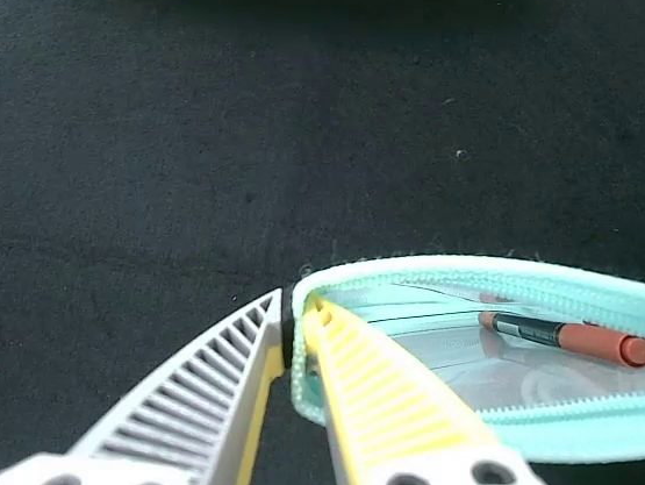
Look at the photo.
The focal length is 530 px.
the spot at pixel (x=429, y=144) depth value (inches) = 13.1
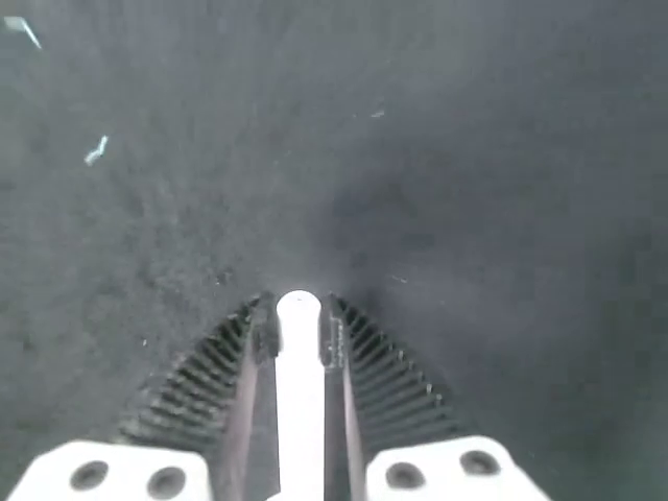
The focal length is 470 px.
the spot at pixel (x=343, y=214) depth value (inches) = 5.5
